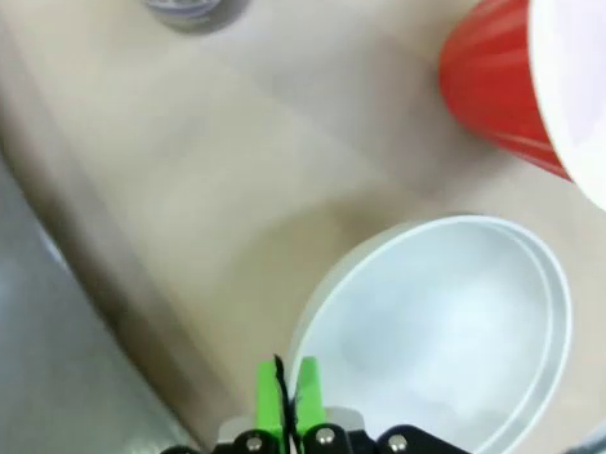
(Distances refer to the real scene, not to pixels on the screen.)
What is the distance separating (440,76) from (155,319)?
0.174 m

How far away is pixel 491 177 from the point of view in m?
0.229

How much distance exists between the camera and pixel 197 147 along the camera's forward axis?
191 mm

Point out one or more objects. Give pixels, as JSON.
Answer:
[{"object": "red cup", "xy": [575, 71]}]

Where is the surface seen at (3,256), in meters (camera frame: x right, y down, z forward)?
(-0.134, 0.014, 0.181)

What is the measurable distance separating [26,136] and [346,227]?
0.488 ft

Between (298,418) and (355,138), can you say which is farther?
(355,138)

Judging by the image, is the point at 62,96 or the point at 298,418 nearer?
the point at 298,418

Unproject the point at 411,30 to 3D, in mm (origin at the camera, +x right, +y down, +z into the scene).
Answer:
(52, -90, 200)

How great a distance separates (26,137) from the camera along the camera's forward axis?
0.171 m

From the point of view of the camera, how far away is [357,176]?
212 mm

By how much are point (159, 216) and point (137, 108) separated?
47 mm

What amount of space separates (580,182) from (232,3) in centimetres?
12.5

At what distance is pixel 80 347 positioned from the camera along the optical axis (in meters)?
0.201

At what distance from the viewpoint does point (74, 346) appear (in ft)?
0.657

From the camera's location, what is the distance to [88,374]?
20.6 cm

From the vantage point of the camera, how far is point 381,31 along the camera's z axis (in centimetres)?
19.7
